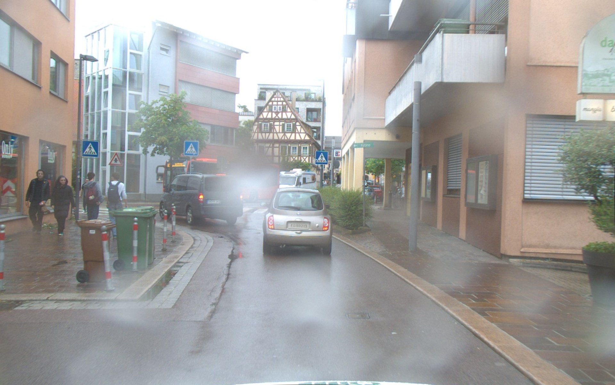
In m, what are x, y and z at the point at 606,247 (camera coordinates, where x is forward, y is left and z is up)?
(7.26, -4.12, -0.78)

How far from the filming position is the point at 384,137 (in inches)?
798

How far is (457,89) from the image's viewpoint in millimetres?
12399

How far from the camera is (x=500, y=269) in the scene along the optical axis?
9937 mm

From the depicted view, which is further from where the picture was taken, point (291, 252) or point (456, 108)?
point (456, 108)

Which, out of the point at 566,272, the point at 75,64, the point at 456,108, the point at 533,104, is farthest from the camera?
the point at 75,64

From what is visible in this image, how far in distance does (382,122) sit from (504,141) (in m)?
8.98

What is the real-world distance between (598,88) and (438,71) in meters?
4.19

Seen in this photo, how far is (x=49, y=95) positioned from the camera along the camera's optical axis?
664 inches

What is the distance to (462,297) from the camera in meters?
7.36

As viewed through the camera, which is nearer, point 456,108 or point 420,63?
point 420,63

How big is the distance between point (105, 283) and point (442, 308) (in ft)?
15.7

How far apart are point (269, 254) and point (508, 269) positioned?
506 centimetres

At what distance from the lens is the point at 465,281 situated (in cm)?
869

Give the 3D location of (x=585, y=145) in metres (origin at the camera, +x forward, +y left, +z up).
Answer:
(6.89, -3.63, 0.56)

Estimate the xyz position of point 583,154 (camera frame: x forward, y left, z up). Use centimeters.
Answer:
(703, -368, 46)

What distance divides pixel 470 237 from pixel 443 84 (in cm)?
427

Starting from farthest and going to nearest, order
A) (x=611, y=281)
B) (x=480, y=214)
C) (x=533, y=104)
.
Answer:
1. (x=480, y=214)
2. (x=533, y=104)
3. (x=611, y=281)

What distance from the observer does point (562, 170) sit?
6970 millimetres

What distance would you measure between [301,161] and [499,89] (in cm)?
5766

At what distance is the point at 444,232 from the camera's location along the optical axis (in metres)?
16.3

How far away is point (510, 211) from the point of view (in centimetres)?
1103
